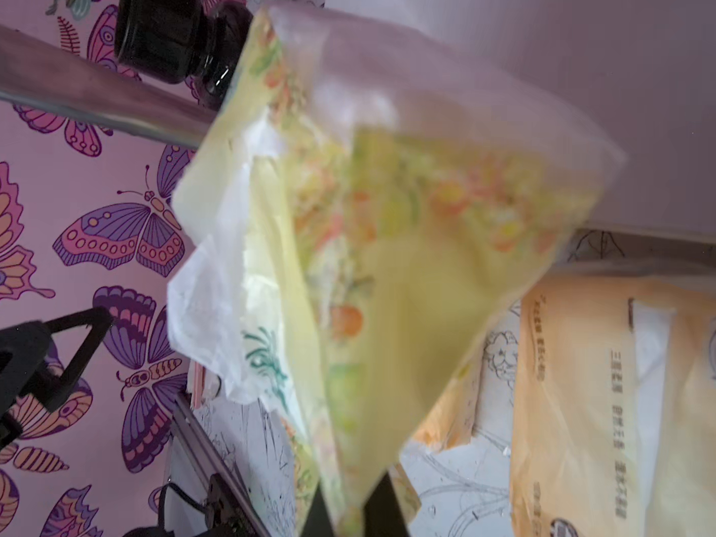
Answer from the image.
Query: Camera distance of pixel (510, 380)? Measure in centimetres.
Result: 21.2 cm.
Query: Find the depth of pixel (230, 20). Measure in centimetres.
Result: Roughly 33.7 cm.
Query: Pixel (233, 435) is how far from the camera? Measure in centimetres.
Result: 47.4 cm or so.
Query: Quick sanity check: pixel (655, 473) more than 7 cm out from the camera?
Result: yes
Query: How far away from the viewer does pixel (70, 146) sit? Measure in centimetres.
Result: Its depth is about 49.7 cm.
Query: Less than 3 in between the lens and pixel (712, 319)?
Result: no
